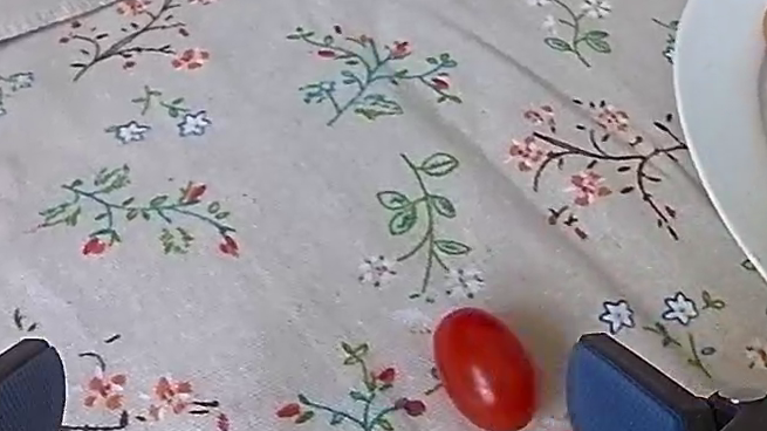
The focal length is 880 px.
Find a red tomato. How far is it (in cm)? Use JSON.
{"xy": [485, 367], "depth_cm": 18.4}
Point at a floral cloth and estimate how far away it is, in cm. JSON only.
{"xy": [218, 114], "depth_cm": 25.6}
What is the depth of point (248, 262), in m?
0.221
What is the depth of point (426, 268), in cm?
22.0
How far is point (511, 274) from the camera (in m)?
0.218
